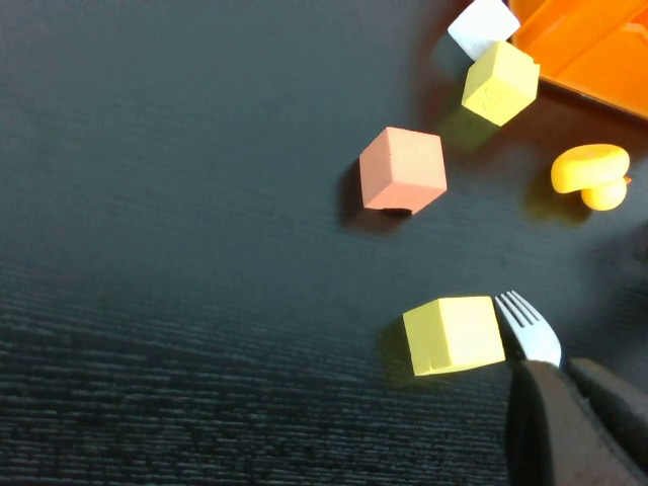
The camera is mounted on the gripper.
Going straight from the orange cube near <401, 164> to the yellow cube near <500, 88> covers 120 mm.
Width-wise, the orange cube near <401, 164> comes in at 50 mm.
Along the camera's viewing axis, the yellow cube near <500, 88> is 415 mm out.
